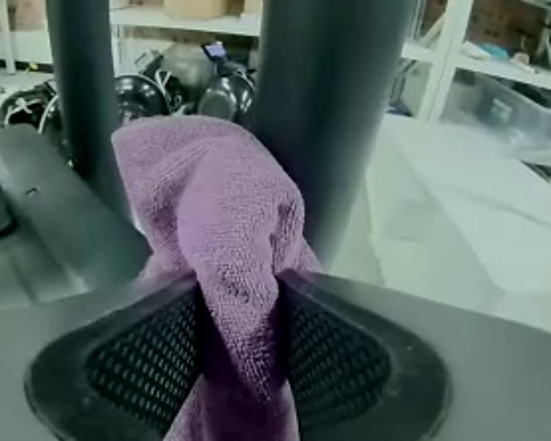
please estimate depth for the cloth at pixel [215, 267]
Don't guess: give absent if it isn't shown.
Approximately 10.2 centimetres.
